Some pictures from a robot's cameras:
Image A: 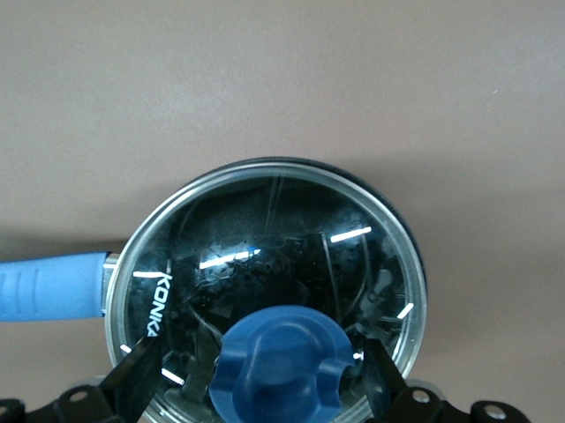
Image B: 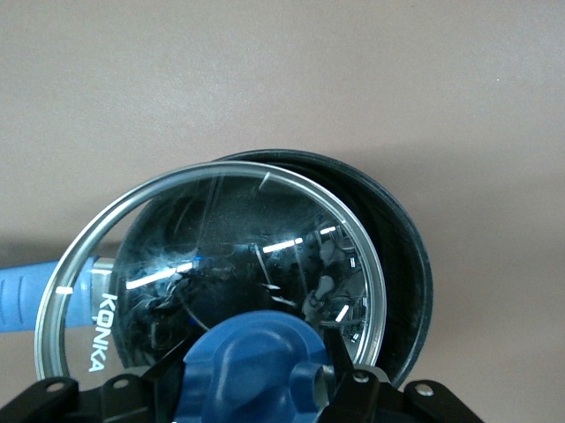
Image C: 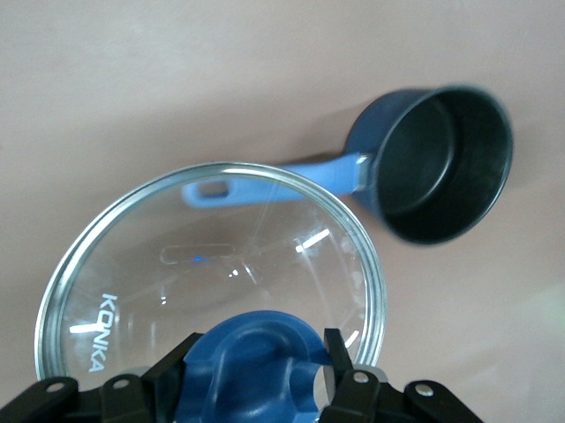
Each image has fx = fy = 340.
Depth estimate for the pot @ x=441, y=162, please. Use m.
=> 0.436 m
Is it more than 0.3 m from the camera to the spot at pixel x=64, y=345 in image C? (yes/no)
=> no
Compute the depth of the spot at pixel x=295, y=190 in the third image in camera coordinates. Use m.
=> 0.184 m
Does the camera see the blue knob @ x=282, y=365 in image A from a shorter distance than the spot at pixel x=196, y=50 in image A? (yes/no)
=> yes
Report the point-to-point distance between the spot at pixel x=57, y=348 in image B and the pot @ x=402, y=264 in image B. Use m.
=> 0.182 m
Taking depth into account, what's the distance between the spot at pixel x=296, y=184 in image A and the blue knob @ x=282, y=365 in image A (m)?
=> 0.086 m
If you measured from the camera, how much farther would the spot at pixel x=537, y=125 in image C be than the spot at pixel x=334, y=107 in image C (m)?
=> 0.094 m
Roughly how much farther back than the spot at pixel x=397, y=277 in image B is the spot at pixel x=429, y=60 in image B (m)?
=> 0.041 m
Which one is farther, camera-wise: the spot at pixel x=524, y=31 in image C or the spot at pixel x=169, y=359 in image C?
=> the spot at pixel x=524, y=31 in image C
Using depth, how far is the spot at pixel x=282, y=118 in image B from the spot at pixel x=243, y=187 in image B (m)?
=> 0.098 m
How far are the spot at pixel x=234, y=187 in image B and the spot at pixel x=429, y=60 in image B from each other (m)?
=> 0.180 m
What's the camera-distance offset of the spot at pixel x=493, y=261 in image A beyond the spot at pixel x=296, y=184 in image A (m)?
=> 0.117 m
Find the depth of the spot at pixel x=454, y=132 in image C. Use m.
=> 0.420 m
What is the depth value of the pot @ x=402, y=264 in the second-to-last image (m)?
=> 0.201 m
